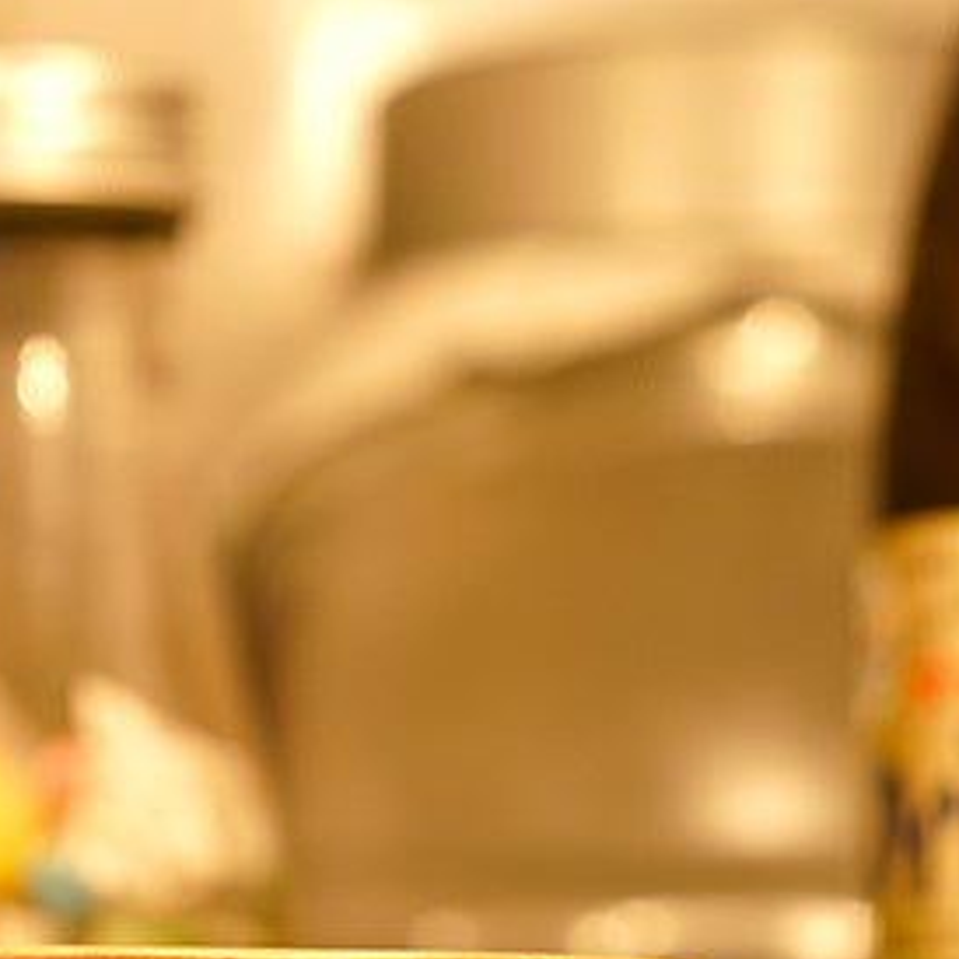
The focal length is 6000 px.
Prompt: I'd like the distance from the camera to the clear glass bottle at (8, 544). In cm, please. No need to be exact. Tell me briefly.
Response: The range from the camera to the clear glass bottle at (8, 544) is 71 cm.

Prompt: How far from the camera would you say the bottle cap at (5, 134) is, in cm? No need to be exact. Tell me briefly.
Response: The depth of the bottle cap at (5, 134) is 71 cm.

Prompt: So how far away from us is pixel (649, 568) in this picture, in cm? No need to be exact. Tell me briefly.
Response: The z-distance from the camera to pixel (649, 568) is 78 cm.

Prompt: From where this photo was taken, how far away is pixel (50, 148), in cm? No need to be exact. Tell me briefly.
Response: From the viewpoint of this photo, pixel (50, 148) is 71 cm away.

